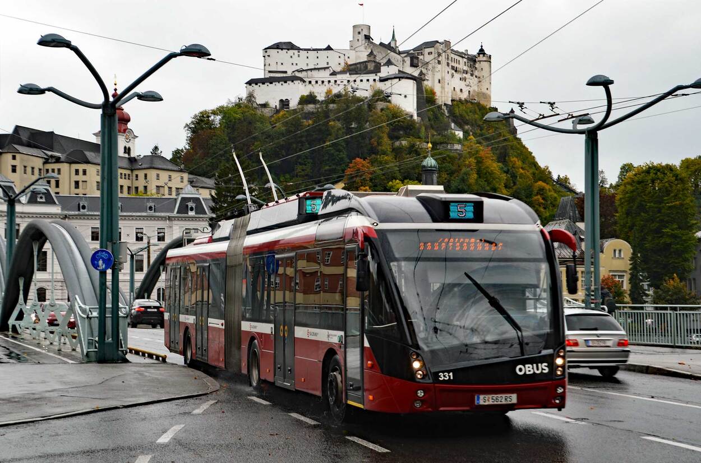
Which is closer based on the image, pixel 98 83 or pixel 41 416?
pixel 41 416

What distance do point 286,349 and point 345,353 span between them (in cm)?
276

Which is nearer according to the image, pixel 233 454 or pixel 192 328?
pixel 233 454

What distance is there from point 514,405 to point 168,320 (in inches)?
581

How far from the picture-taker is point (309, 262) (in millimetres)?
13477

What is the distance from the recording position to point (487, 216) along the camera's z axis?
11.6 metres

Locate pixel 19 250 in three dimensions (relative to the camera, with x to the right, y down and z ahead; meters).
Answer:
(-13.38, 0.76, 39.53)

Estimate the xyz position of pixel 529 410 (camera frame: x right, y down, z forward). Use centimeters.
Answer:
(243, 243, 1326)

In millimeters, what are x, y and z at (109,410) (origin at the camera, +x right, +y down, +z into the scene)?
(-3324, 2465, 13500)

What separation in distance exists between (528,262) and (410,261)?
138 cm

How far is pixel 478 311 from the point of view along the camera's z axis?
35.3 feet

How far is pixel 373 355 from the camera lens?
36.1 ft

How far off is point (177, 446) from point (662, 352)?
19.0 m

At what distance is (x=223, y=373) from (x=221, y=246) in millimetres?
3329

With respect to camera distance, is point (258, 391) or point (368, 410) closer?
point (368, 410)

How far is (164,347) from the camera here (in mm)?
32562

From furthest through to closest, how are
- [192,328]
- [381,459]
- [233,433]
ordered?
[192,328] → [233,433] → [381,459]

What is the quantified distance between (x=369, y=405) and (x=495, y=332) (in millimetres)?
1643

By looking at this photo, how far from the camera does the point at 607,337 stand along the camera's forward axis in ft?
60.5

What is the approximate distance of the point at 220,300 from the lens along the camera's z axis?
1873cm

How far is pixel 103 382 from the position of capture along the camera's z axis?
1691 cm

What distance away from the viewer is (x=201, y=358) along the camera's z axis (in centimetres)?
2039

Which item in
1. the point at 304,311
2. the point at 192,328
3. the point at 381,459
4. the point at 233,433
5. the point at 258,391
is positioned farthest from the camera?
the point at 192,328
